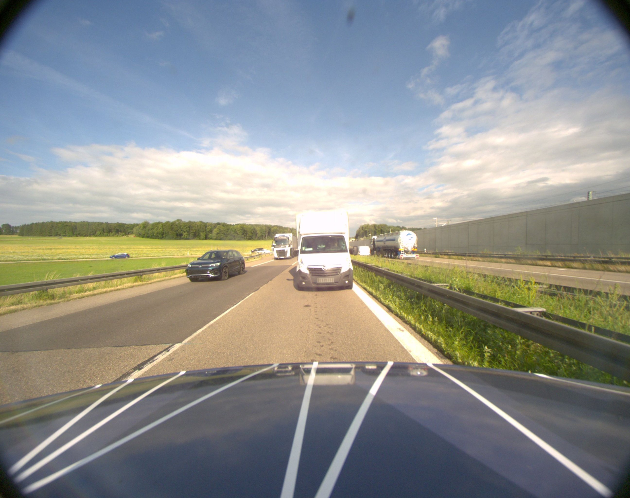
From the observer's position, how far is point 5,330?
520 centimetres

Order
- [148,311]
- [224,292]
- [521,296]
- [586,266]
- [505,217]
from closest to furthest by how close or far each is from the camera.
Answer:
1. [521,296]
2. [148,311]
3. [224,292]
4. [586,266]
5. [505,217]

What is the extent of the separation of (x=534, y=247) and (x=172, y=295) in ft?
115

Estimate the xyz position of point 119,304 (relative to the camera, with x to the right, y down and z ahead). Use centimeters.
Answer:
(-664, 179, 746)

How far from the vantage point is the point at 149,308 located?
6793 millimetres

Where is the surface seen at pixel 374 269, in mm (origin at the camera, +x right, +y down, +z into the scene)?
(2764, 841, 10494)

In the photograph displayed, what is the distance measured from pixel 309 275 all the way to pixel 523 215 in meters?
32.3

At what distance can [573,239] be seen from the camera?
2160cm

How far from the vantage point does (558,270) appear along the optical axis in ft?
51.2

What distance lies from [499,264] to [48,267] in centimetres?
6876

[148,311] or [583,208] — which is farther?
[583,208]

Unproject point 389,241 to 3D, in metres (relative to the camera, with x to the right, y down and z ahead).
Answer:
(10.73, -1.47, 32.26)

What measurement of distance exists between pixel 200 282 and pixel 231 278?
66.3 inches

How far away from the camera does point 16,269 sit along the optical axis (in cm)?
3843

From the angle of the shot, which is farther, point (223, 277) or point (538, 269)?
point (538, 269)

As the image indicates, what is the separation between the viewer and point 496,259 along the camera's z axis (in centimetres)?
2323

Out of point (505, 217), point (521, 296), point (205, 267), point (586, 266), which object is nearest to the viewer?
point (521, 296)

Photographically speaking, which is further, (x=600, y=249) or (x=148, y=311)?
(x=600, y=249)

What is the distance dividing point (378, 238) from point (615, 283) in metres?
29.4

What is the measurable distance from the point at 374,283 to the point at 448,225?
41737mm

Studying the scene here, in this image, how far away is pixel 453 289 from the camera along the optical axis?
15.8 feet

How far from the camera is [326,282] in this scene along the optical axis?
773 cm

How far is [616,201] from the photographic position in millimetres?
18416
